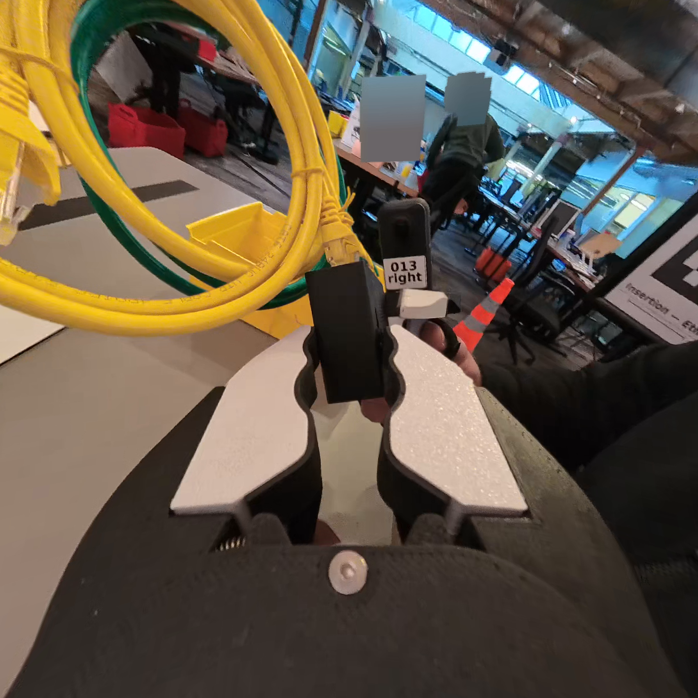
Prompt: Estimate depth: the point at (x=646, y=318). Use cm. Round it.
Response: It's roughly 56 centimetres from the lens.

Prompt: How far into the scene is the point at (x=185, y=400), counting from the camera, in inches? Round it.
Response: Its depth is about 13 inches.

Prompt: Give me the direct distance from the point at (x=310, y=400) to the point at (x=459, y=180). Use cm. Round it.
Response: Looks like 245 centimetres.

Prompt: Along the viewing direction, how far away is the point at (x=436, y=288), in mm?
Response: I'd estimate 3190 millimetres.

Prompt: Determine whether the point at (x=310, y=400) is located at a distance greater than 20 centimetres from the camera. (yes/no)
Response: No

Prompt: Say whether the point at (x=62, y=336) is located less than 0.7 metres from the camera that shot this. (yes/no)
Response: Yes

